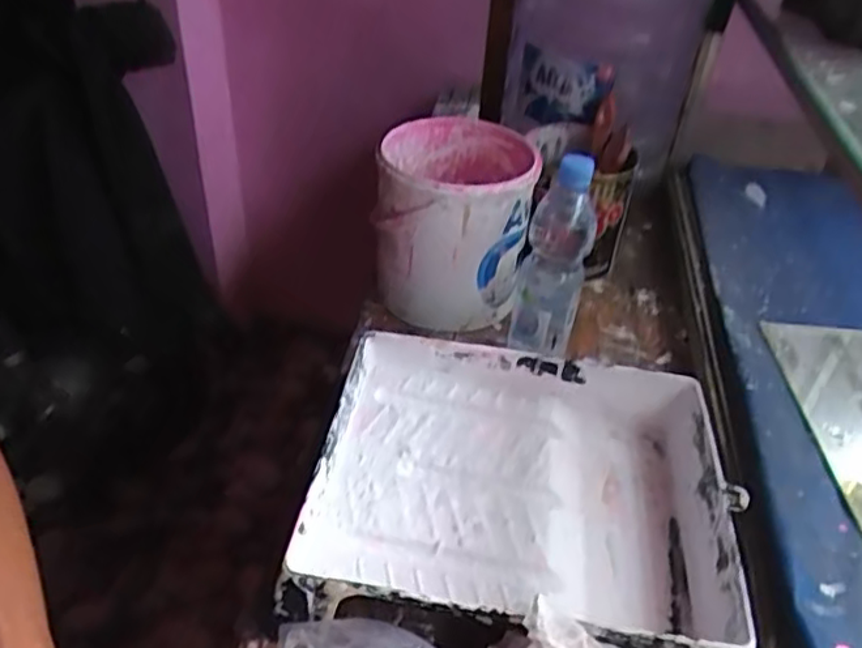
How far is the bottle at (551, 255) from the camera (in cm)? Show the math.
Edges: (580, 153), (531, 352)
Actual span: about 21.4 cm
Span in the image = sqrt((580 - 531)^2 + (352 - 153)^2) = 205 px
Focal length: about 740 px
Depth = focal length * actual span / span in the image = 740 * 21.4 / 205 = 77.2 cm
